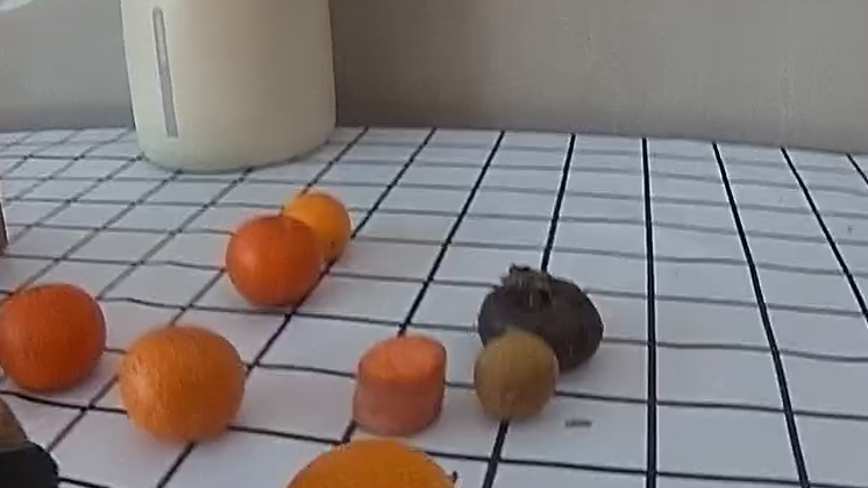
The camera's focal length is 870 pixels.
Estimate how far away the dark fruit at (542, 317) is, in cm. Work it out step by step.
True span ≈ 4.2 cm
Edges: (487, 296), (600, 339)
Apparent span = √((600 - 487)² + (339 - 296)²) = 121 px
Distance = focal length × true span / apparent span = 870 × 4.2 / 121 = 30.2 cm
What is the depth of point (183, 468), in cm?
26.3
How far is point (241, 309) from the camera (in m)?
0.36
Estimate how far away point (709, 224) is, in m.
0.41
